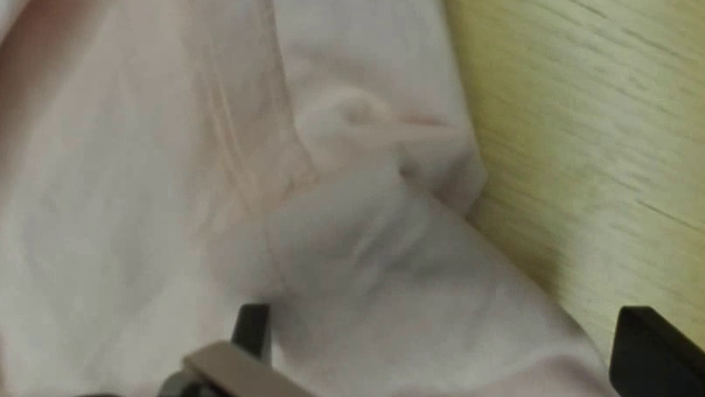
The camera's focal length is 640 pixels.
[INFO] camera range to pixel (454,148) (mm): 174
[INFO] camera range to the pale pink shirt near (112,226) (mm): 190
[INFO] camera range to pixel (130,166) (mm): 188
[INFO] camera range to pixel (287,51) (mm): 182
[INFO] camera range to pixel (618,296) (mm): 193
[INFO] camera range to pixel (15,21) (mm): 183
